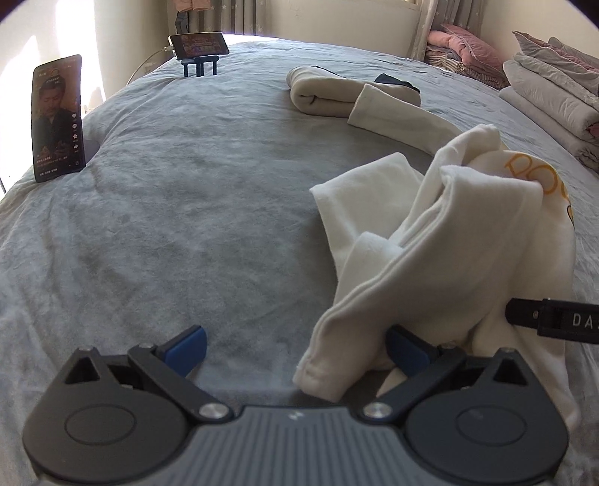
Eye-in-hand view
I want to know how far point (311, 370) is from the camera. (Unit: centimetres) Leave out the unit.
11.6
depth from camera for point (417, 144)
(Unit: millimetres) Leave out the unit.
310
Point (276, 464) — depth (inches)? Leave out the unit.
1.7
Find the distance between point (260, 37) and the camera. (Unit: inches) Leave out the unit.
40.5
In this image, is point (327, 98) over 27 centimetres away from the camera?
Yes
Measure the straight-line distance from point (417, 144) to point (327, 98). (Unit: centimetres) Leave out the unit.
13.9
